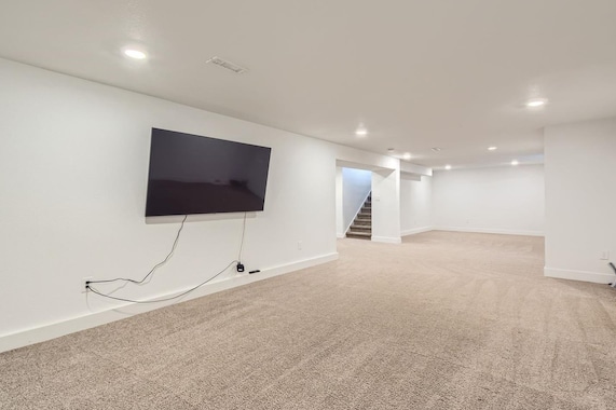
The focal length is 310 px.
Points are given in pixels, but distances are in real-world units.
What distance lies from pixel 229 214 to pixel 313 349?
7.73 ft

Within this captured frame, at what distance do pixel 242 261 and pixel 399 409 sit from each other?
307 cm

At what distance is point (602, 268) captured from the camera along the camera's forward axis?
4374mm

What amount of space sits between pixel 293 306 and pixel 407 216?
25.9 feet

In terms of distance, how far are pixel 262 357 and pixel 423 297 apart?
2.31 metres

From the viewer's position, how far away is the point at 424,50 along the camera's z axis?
2343 millimetres

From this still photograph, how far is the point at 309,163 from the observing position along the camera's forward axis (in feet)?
18.3

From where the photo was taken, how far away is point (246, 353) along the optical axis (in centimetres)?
246

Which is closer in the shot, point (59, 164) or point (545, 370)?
point (545, 370)

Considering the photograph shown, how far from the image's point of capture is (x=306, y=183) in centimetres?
553

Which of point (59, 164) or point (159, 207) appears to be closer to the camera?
point (59, 164)

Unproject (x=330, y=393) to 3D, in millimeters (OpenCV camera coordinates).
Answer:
(145, 1198, 1934)

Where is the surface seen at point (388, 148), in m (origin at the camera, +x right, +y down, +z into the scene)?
(1.80, -1.25, 6.90)

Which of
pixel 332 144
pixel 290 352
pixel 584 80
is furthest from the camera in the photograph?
pixel 332 144

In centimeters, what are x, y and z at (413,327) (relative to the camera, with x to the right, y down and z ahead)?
(102, 118, 293)

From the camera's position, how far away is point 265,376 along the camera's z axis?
2.14 meters

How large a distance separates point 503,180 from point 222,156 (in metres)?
10.2

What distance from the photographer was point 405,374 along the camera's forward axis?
6.98 ft

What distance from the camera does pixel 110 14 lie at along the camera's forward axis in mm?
1931

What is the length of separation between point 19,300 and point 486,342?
13.0ft

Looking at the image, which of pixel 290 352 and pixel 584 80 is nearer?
pixel 290 352

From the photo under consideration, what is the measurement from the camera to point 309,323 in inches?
120

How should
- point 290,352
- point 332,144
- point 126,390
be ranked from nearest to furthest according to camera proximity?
point 126,390 → point 290,352 → point 332,144
